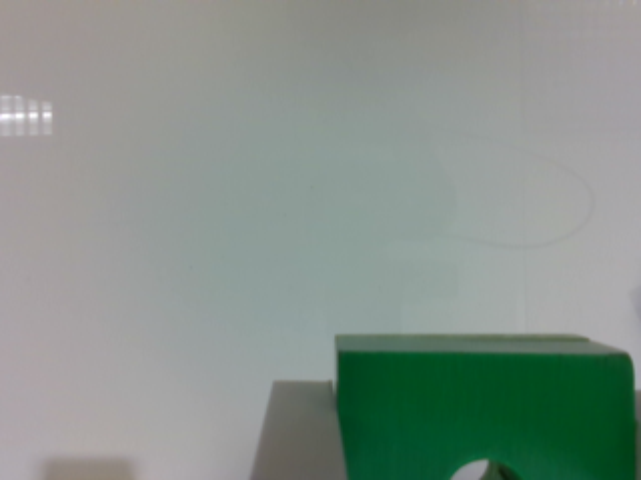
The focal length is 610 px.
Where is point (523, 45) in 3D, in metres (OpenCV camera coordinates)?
(0.102, -0.097, 0.310)

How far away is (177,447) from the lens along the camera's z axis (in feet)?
1.040

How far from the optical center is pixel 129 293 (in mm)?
315

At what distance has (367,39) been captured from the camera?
31.0 cm

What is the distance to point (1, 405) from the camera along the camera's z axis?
1.036 feet

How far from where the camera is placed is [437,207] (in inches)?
12.32

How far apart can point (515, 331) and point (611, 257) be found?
0.061m

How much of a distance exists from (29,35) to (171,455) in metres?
0.225

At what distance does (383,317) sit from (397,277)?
0.86 inches

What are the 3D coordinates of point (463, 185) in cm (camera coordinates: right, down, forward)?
(7.2, -2.7, 31.2)

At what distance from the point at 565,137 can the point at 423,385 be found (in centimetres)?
24.4

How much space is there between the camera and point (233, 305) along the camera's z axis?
315 mm

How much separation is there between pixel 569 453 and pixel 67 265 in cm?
27.1

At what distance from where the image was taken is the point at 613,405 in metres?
0.107

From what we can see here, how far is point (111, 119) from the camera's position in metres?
0.312

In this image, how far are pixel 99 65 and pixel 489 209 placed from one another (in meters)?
0.210

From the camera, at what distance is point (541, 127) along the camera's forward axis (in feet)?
1.022

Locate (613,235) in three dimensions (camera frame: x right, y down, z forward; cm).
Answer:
(14.8, -0.2, 31.3)
